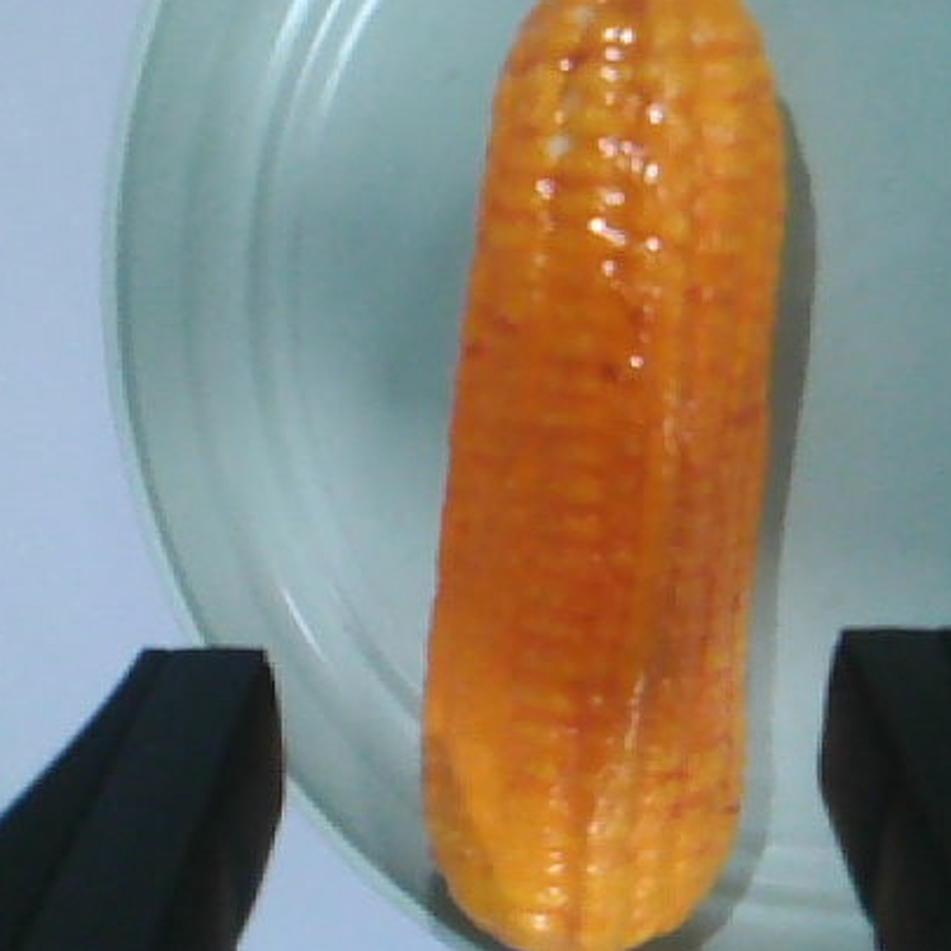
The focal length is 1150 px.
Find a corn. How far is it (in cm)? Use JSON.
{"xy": [606, 477], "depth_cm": 13.3}
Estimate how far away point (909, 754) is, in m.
0.10
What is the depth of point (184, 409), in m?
0.19
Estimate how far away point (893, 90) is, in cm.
15.2
